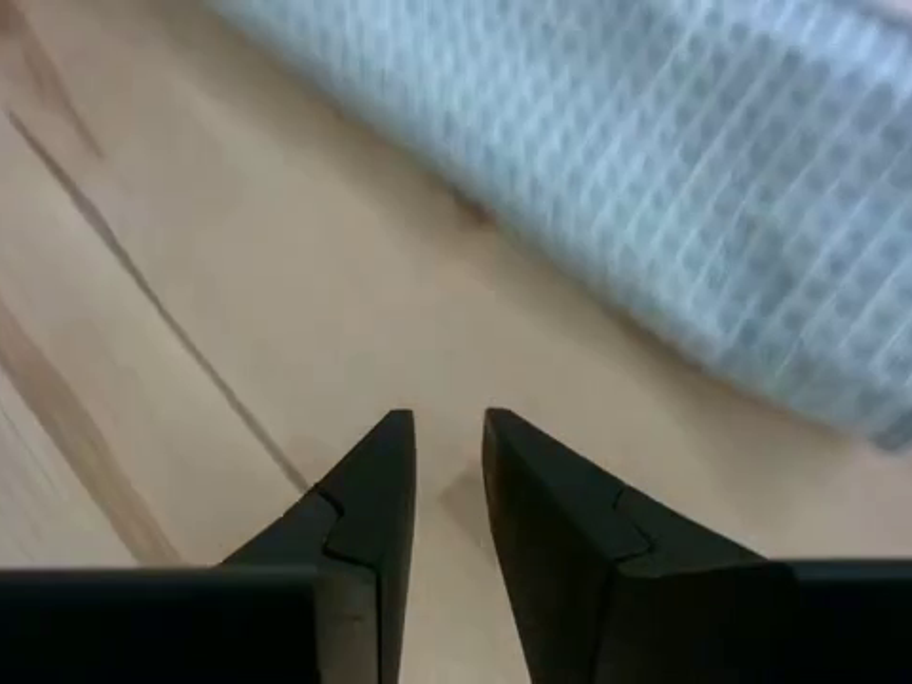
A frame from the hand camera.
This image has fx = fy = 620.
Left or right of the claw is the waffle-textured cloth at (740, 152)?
Right
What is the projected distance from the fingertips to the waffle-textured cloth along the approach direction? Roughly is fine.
0.05 m
